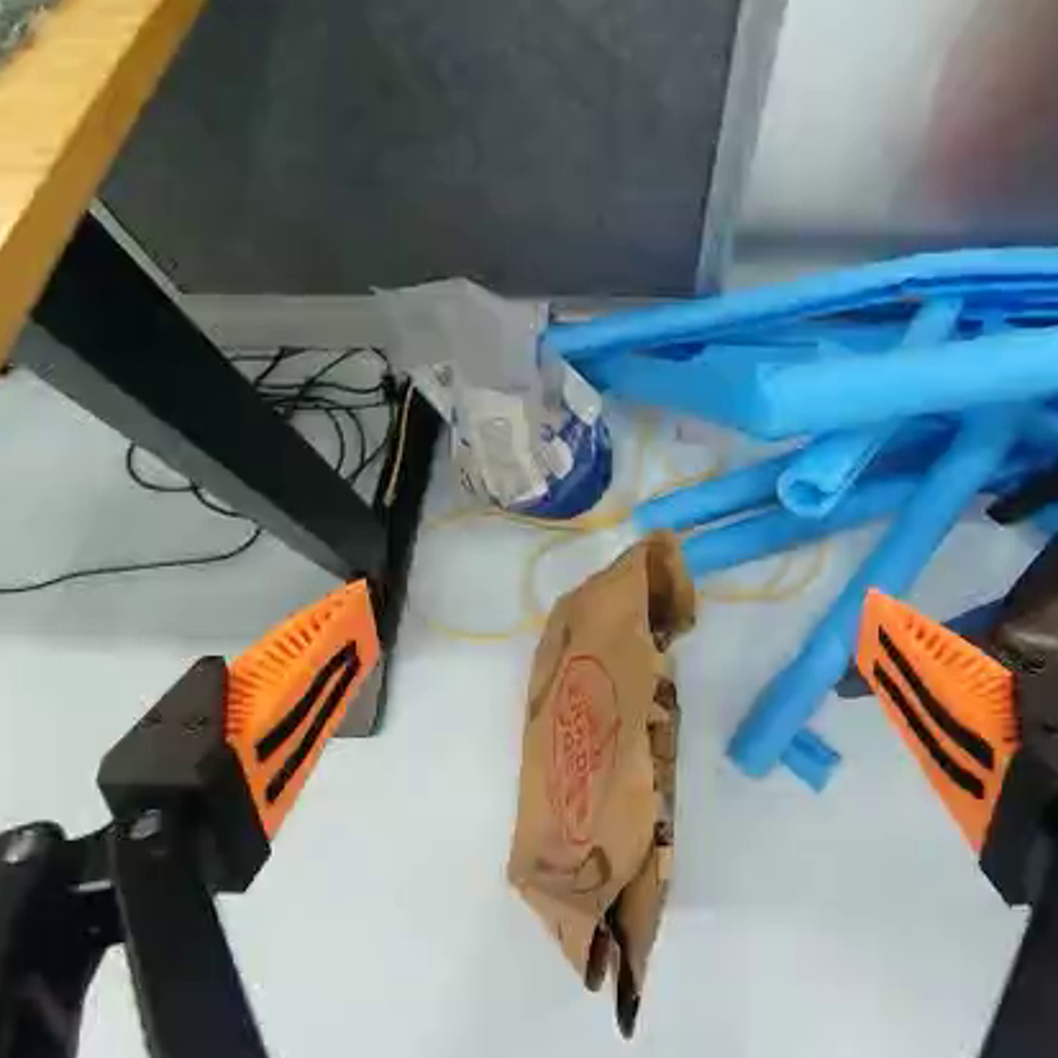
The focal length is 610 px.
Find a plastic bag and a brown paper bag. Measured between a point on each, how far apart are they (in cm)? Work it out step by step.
Plastic bag: at (531, 444), depth ≈ 77.9 cm
Brown paper bag: at (587, 862), depth ≈ 55.7 cm
Difference across the image ≈ 40.1 cm
Depth difference = 77.9 - 55.7 = 22.2 cm
Total distance = √(difference across the image² + depth difference²) = √(40.1² + 22.2²) = 45.8 cm
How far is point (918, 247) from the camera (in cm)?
86.5
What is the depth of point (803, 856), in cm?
75.7
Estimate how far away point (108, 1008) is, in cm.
68.5
